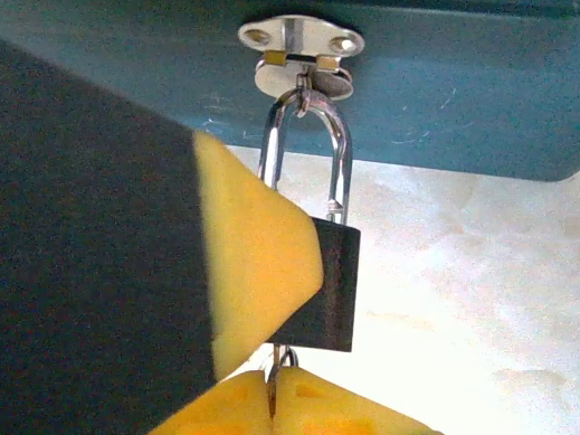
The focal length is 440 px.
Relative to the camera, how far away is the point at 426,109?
104mm

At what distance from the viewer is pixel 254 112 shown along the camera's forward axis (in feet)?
0.381

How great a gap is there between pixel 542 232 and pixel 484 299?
0.090 ft

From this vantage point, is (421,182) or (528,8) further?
(421,182)

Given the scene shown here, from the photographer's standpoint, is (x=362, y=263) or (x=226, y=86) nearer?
(x=226, y=86)

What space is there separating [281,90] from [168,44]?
0.082 ft

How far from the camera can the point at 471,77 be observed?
0.292 ft

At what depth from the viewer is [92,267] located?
0.040 metres

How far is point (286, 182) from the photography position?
0.466 ft

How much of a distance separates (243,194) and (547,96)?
2.76 inches

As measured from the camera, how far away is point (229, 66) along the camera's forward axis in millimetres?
95

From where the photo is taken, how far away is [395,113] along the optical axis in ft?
0.352

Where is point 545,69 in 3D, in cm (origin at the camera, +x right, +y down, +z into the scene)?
(4.7, -2.7, 8.4)

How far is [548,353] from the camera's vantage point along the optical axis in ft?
0.414

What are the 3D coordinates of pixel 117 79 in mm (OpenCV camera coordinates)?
(-42, -33, 105)

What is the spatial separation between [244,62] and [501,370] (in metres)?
0.108

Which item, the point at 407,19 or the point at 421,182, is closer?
the point at 407,19

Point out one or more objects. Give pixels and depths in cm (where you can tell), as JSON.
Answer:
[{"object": "silvery shackle", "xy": [336, 166]}, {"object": "key", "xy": [283, 358]}, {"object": "padlock", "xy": [334, 290], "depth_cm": 9.3}, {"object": "blue painted tin", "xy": [446, 101], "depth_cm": 9.9}]
